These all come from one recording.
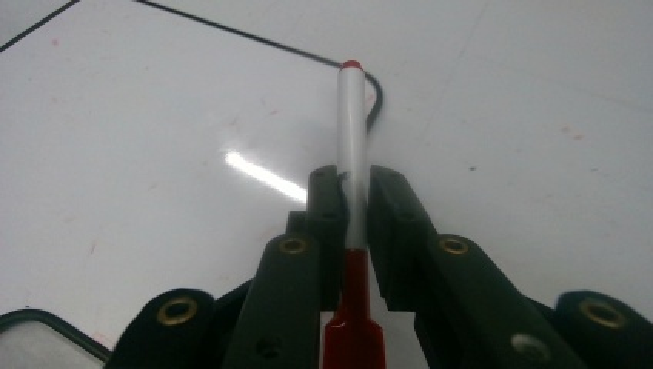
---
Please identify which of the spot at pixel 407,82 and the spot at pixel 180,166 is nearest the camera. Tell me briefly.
The spot at pixel 180,166 is closest.
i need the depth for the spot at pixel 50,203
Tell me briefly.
Looks like 13.8 centimetres.
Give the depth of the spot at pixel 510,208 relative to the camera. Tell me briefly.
14.1 centimetres from the camera.
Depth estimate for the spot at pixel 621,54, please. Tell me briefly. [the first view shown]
Roughly 18.9 centimetres.
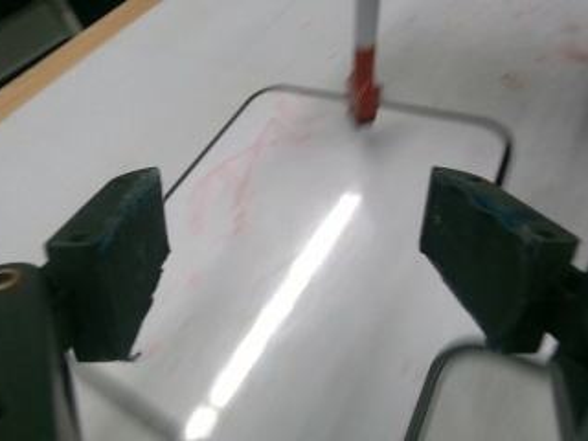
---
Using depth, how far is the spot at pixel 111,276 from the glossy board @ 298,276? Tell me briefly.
About 11.3 centimetres, straight-line.
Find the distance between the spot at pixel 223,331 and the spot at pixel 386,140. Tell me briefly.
~13.5 centimetres
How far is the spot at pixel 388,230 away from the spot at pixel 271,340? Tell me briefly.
Around 7.4 centimetres, point to point.
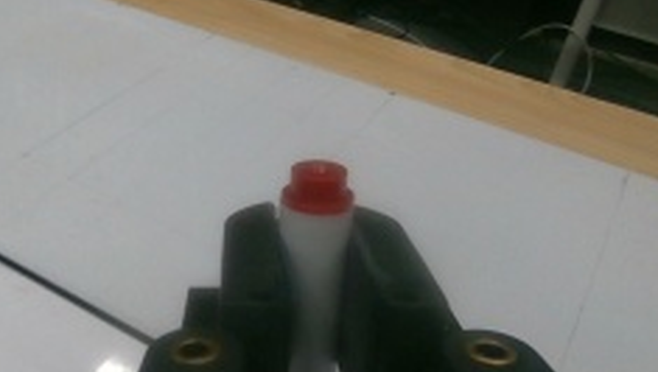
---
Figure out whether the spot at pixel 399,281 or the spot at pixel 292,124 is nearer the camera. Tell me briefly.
The spot at pixel 399,281, by the look of it.
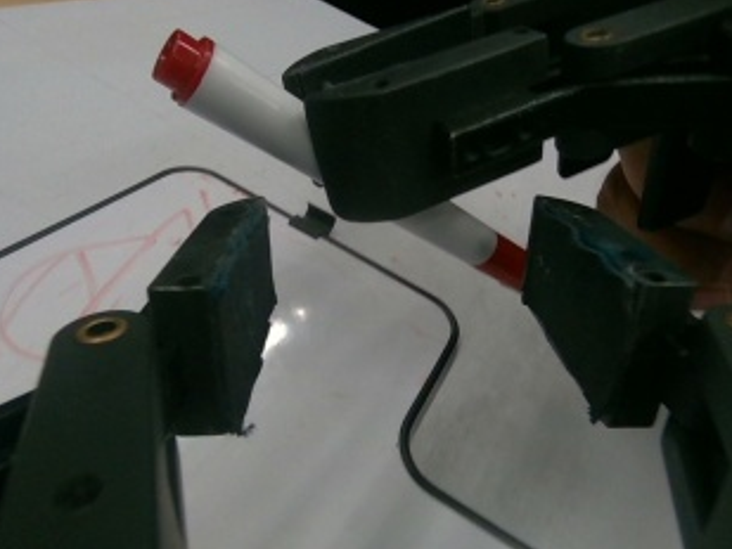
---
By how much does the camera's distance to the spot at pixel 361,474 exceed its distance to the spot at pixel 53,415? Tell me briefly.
About 10.4 centimetres.
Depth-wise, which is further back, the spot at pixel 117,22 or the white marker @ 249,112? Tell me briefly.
The spot at pixel 117,22 is deeper.
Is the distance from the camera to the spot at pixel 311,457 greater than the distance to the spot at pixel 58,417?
yes
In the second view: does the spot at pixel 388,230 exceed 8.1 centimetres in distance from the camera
yes
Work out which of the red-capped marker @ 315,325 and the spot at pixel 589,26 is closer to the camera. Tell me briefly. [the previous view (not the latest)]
That would be the red-capped marker @ 315,325.
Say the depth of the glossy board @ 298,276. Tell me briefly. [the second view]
18.0 centimetres or so.
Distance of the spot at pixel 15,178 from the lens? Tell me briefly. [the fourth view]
I'd estimate 22.7 centimetres.
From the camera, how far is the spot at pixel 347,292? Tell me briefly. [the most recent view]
It's 22.4 centimetres away.
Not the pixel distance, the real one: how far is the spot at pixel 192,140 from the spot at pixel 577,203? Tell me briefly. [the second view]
approx 21.3 centimetres
